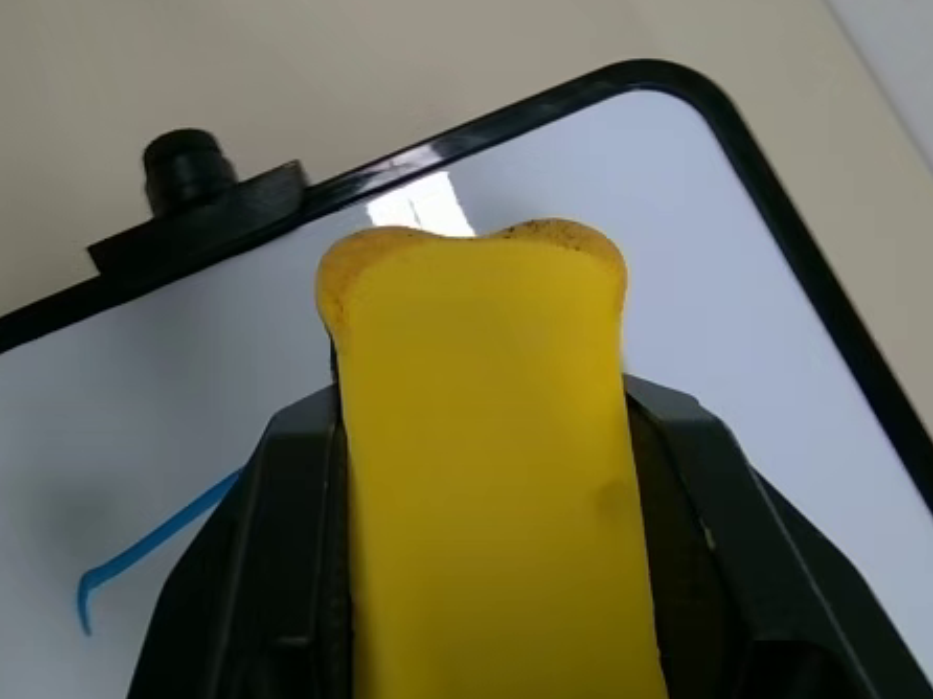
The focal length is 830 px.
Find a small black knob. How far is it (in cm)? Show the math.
Position in the image: (189, 172)
Edge pixels: (146, 180), (224, 156)
Size in pixels = sqrt((224 - 146)^2 + (180 - 156)^2) = 82 px
Real size ≈ 1.3 cm
Depth = focal length * real size / size in pixels = 830 * 1.3 / 82 = 13.2 cm
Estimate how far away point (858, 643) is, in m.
0.062
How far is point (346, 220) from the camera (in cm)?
12.9
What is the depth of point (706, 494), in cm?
7.5
